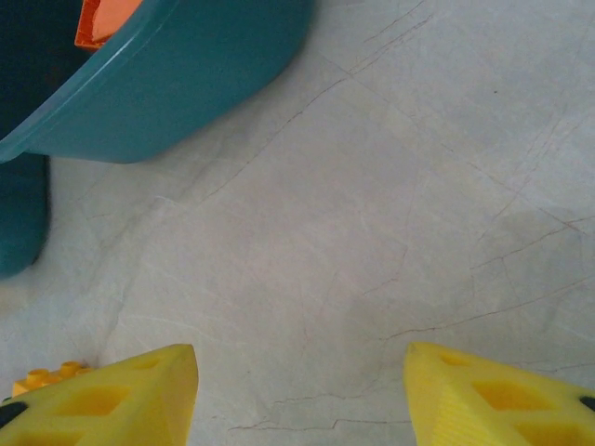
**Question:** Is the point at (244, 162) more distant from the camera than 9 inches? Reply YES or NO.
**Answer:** NO

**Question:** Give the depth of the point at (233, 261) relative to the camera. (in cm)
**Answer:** 15.3 centimetres

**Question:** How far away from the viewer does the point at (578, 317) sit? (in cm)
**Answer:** 9.2 centimetres

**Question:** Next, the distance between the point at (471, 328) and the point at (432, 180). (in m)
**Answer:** 0.045 metres

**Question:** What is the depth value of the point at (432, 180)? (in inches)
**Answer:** 4.4 inches

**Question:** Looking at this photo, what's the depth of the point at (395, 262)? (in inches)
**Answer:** 4.6 inches

